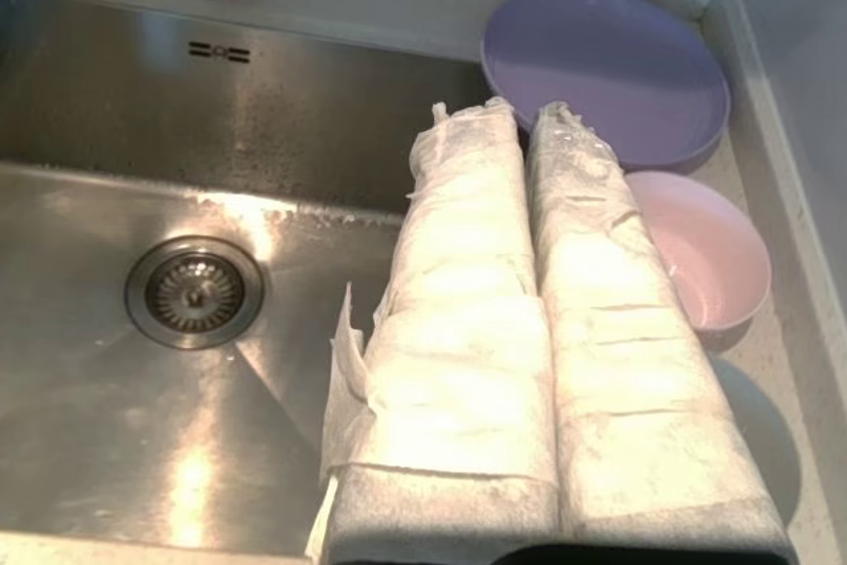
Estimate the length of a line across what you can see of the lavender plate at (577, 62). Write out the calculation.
Physical size ≈ 21.5 cm
Opposite edges: (485, 29), (729, 118)
Size in the image = √((729 - 485)² + (118 - 29)²) = 260 px
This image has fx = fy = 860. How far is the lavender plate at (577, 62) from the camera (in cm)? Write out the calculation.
Distance from the camera = focal length × physical size / size in the image = 860 × 21.5 / 260 = 71.1 cm
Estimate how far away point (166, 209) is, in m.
0.837
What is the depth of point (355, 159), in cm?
81.9
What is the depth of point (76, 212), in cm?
81.6
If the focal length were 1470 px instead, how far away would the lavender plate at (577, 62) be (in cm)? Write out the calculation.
Distance from the camera = focal length × physical size / size in the image = 1470 × 21.5 / 260 = 121.6 cm
